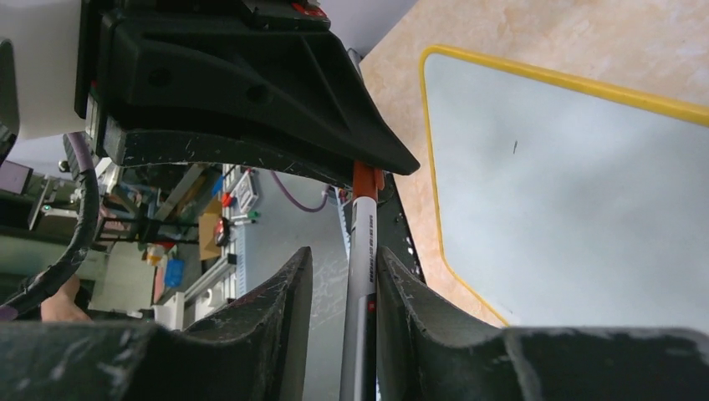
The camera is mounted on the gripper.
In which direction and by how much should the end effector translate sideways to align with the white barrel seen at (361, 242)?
0.006 m right
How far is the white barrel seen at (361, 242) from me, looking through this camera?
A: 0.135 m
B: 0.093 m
A: 0.135 m
